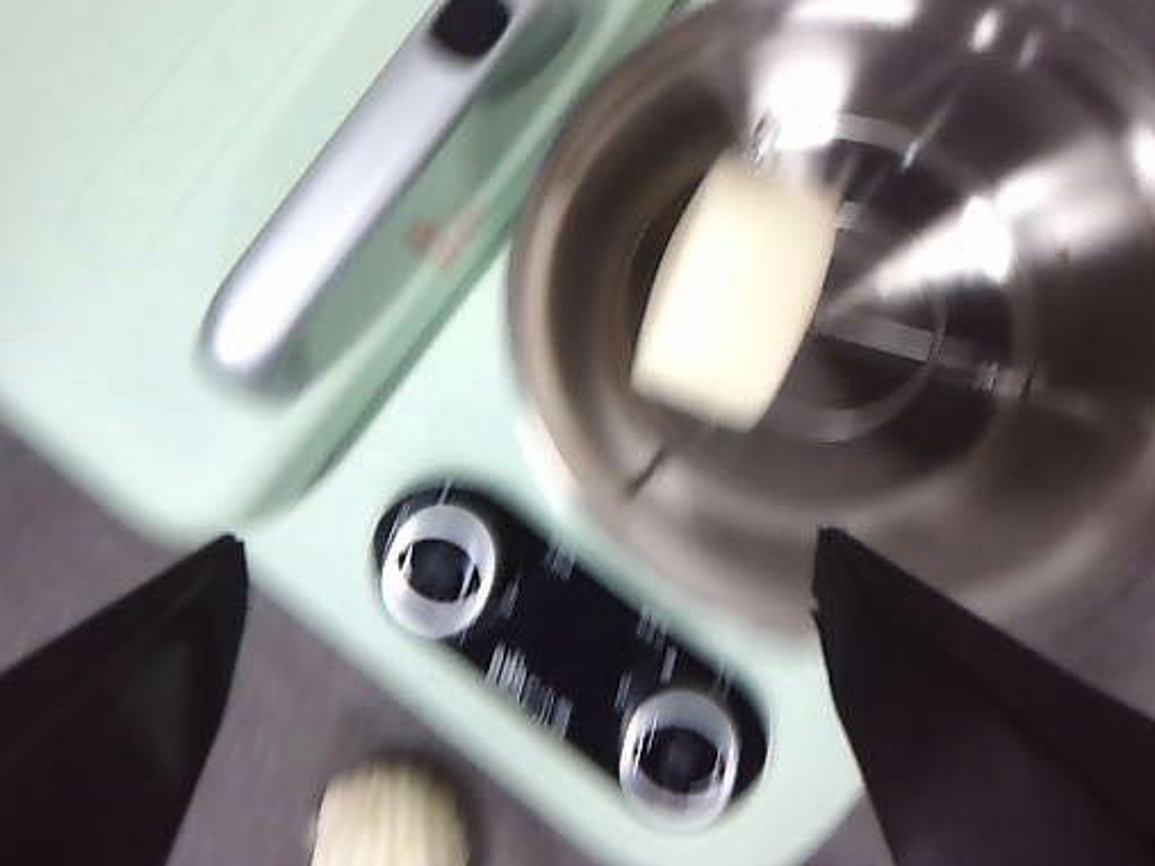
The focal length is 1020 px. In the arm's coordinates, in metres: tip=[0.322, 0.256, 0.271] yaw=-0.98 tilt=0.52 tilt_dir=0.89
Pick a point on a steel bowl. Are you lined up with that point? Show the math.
Steel bowl: at (1001, 409)
Going straight down, the gripper lands at: (606, 510)
Gap right in the image ≈ 0.091 m
Gap up in the image ≈ 0.024 m
Image right, in the arm's axes = (cos(yaw), sin(yaw)) = (cos(-0.98), sin(-0.98)) = (0.557, -0.830)
Image up, in the arm's axes = (-sin(yaw), cos(yaw)) = (0.830, 0.557)
Move = gap right · image right + gap up · image up = 0.091 · (0.557, -0.830) + 0.024 · (0.830, 0.557) = (0.071, -0.062) m
Target = tip + move = (0.322, 0.256) + (0.071, -0.062) = (0.393, 0.194) m
Length of the move = √(0.071² + (-0.062)²) = 0.094 m
Lined up (within 0.02 m)? 0.094 ≥ 0.02, so no
